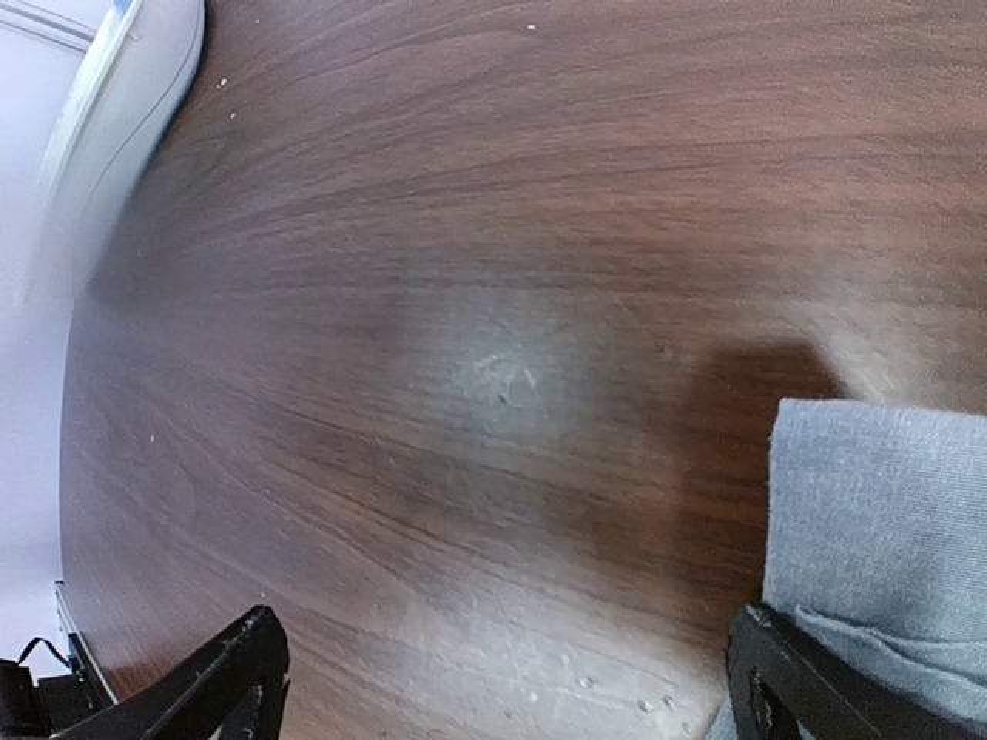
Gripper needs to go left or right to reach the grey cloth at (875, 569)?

The answer is right.

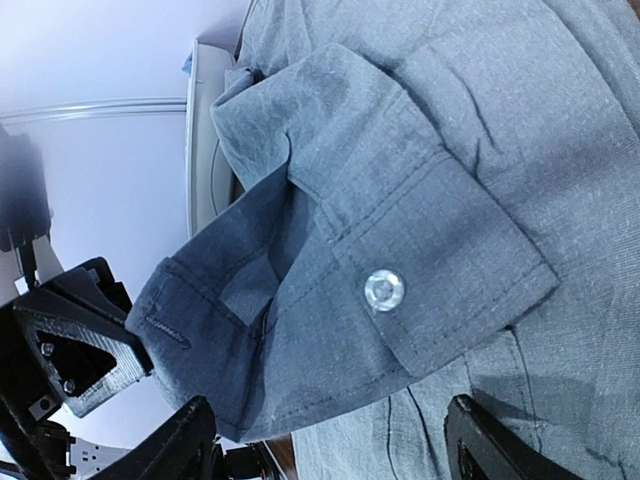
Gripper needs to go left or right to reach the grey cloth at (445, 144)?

The answer is right.

